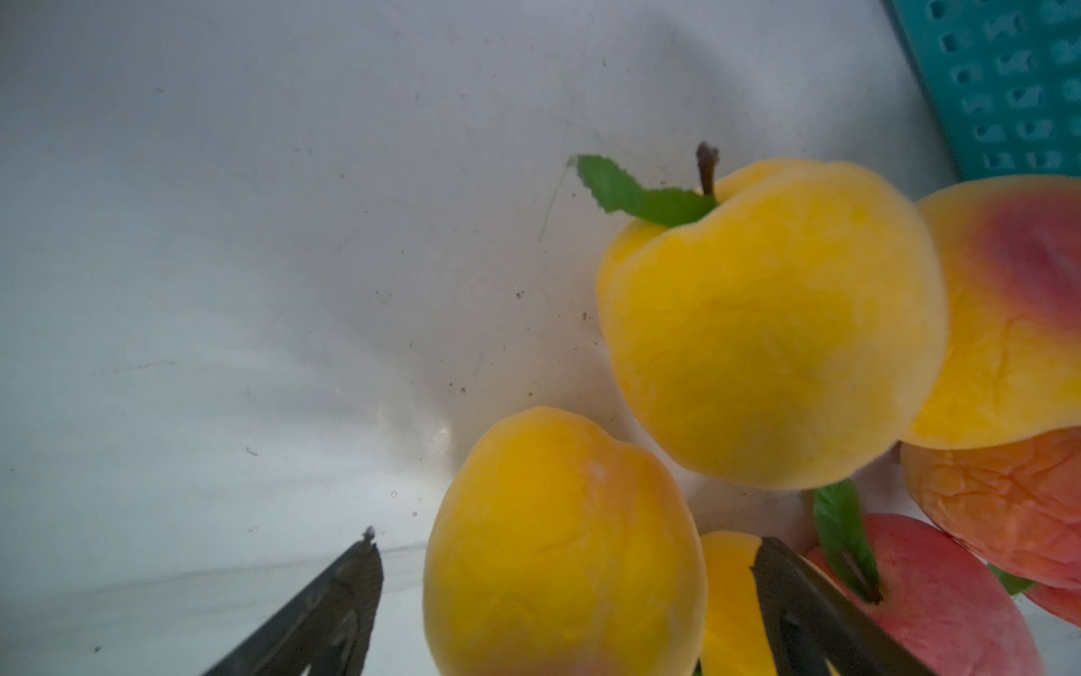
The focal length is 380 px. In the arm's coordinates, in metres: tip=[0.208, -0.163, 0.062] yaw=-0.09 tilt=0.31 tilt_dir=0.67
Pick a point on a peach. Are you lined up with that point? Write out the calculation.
Peach: pixel (977, 395)
Spot straight below the gripper: (554, 552)
Offset right in the picture ~ 0.104 m
Offset up in the picture ~ 0.036 m
Picture right, in the arm's axes = (cos(yaw), sin(yaw)) = (cos(-0.09), sin(-0.09)) = (0.996, -0.090)
Picture up, in the arm's axes = (-sin(yaw), cos(yaw)) = (0.090, 0.996)
Move = offset right * picture right + offset up * picture up = 0.104 * (0.996, -0.090) + 0.036 * (0.090, 0.996) = (0.107, 0.026) m
New position = tip + move = (0.208, -0.163) + (0.107, 0.026) = (0.315, -0.137) m
Distance to move = sqrt(0.107**2 + 0.026**2) = 0.110 m
Lined up (within 0.02 m)? 0.110 >= 0.02, so no
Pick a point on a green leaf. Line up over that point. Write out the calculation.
Green leaf: pixel (846, 522)
Spot straight below the gripper: (554, 552)
Offset right in the picture ~ 0.133 m
Offset up in the picture ~ -0.038 m, after correcting for the viewing angle (in raw pixels, the point is above the landing spot)
Picture right, in the arm's axes = (cos(yaw), sin(yaw)) = (cos(-0.09), sin(-0.09)) = (0.996, -0.090)
Picture up, in the arm's axes = (-sin(yaw), cos(yaw)) = (0.090, 0.996)
Move = offset right * picture right + offset up * picture up = 0.133 * (0.996, -0.090) + (-0.038) * (0.090, 0.996) = (0.129, -0.050) m
New position = tip + move = (0.208, -0.163) + (0.129, -0.050) = (0.337, -0.213) m
Distance to move = sqrt(0.129**2 + (-0.050)**2) = 0.138 m
Lined up to begin with (within 0.02 m)? 0.138 >= 0.02, so no
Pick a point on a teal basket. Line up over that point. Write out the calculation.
Teal basket: pixel (992, 52)
Spot straight below the gripper: (554, 552)
Offset right in the picture ~ 0.136 m
Offset up in the picture ~ 0.121 m
Picture right, in the arm's axes = (cos(yaw), sin(yaw)) = (cos(-0.09), sin(-0.09)) = (0.996, -0.090)
Picture up, in the arm's axes = (-sin(yaw), cos(yaw)) = (0.090, 0.996)
Move = offset right * picture right + offset up * picture up = 0.136 * (0.996, -0.090) + 0.121 * (0.090, 0.996) = (0.146, 0.108) m
New position = tip + move = (0.208, -0.163) + (0.146, 0.108) = (0.354, -0.055) m
Distance to move = sqrt(0.146**2 + 0.108**2) = 0.182 m
Lined up to begin with (within 0.02 m)? 0.182 >= 0.02, so no
